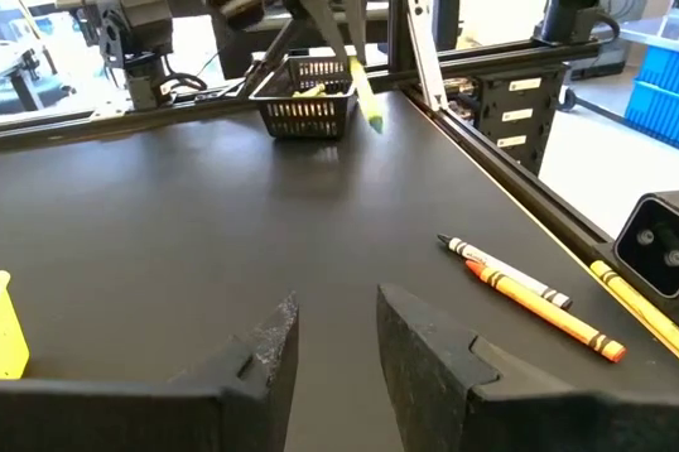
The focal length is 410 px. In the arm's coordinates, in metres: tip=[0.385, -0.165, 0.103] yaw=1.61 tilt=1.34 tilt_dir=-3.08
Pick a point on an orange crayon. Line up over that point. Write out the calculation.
Orange crayon: pixel (511, 289)
Where the gripper would land: below the picture
Offset right in the picture: about 0.111 m
Offset up in the picture: about 0.099 m
Picture right, in the arm's axes = (cos(yaw), sin(yaw)) = (cos(1.61), sin(1.61)) = (-0.039, 0.999)
Picture up, in the arm's axes = (-sin(yaw), cos(yaw)) = (-0.999, -0.039)
Move = offset right * picture right + offset up * picture up = 0.111 * (-0.039, 0.999) + 0.099 * (-0.999, -0.039) = (-0.103, 0.107) m
Target = tip + move = (0.385, -0.165) + (-0.103, 0.107) = (0.282, -0.058) m
Length of the move = sqrt((-0.103)^2 + 0.107^2) = 0.149 m
Lined up already (within 0.02 m)? 0.149 >= 0.02, so no
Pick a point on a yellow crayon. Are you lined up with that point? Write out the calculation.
Yellow crayon: pixel (653, 316)
Where the gripper would land: below the picture
Offset right in the picture: about 0.174 m
Offset up in the picture: about 0.074 m
Picture right, in the arm's axes = (cos(yaw), sin(yaw)) = (cos(1.61), sin(1.61)) = (-0.039, 0.999)
Picture up, in the arm's axes = (-sin(yaw), cos(yaw)) = (-0.999, -0.039)
Move = offset right * picture right + offset up * picture up = 0.174 * (-0.039, 0.999) + 0.074 * (-0.999, -0.039) = (-0.081, 0.171) m
Target = tip + move = (0.385, -0.165) + (-0.081, 0.171) = (0.304, 0.006) m
Length of the move = sqrt((-0.081)^2 + 0.171^2) = 0.189 m
Lined up (within 0.02 m)? 0.189 >= 0.02, so no
